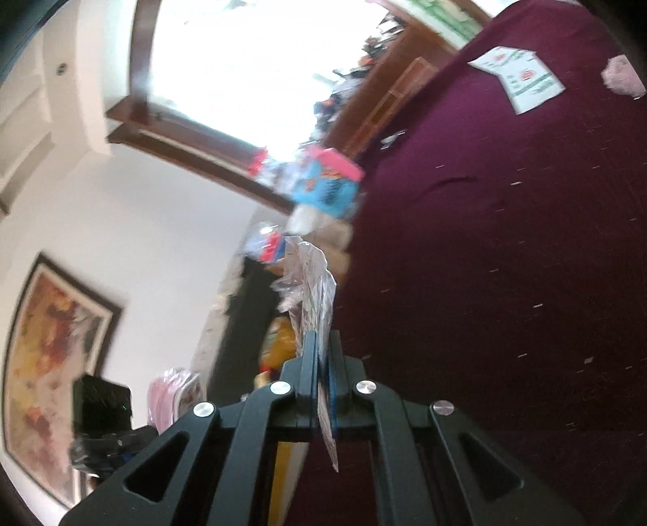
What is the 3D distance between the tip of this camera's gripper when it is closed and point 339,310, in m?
0.248

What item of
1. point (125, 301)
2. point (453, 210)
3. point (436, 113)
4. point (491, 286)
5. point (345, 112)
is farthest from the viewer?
point (125, 301)

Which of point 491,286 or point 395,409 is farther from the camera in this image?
point 491,286

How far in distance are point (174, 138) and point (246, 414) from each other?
186.8 cm

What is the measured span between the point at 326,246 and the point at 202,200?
61.55 inches

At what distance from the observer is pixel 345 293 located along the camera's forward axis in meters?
0.383

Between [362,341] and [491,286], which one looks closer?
[491,286]

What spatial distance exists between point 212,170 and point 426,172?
1.715 metres

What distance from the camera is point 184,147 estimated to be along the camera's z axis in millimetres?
1479

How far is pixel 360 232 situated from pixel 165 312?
1460 millimetres

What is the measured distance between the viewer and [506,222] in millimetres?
159

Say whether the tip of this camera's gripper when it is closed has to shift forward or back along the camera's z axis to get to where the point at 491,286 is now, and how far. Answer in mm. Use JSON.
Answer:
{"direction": "forward", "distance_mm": 26}

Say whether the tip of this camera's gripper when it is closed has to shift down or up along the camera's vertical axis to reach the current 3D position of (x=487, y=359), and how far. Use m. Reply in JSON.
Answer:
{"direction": "down", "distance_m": 0.023}

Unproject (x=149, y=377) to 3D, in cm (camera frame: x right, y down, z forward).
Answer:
(-107.7, 66.0, 117.5)

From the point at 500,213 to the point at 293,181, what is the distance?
38.0 cm

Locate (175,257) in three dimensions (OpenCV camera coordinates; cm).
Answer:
(-99.5, -10.0, 147.4)

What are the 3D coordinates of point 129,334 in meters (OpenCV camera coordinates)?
(-1.231, 0.396, 1.197)

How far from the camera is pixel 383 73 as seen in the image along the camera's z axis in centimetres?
75.8

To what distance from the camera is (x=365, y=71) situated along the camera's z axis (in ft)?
2.626

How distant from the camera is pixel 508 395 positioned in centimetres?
10.5

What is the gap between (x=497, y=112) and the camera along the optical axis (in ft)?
0.631

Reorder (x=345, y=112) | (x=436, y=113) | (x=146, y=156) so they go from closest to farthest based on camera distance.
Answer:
(x=436, y=113), (x=345, y=112), (x=146, y=156)

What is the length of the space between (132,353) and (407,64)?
6.881ft

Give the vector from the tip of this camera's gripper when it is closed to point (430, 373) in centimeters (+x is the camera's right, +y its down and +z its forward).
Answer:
(8.5, 4.5, 4.4)

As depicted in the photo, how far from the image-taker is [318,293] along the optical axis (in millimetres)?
129

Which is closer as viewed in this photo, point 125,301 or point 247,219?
point 125,301

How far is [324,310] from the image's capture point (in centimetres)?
11.7
